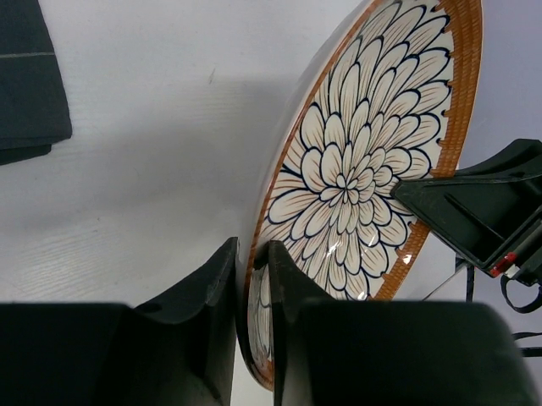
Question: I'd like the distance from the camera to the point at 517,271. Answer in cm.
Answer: roughly 21.9 centimetres

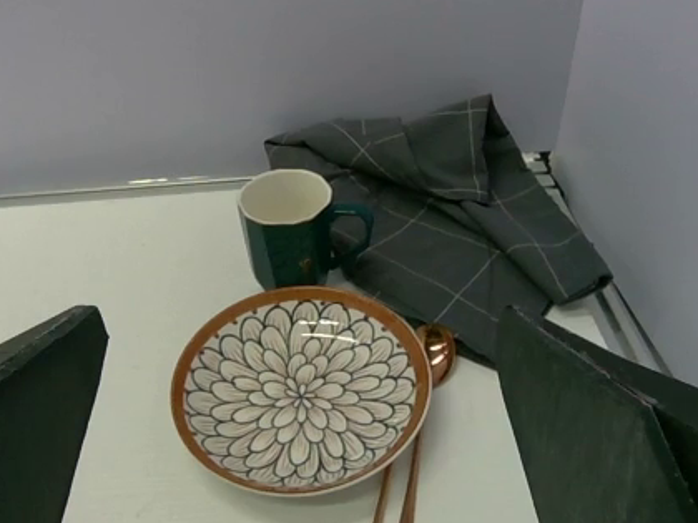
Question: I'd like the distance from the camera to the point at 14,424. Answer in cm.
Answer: roughly 10.2 centimetres

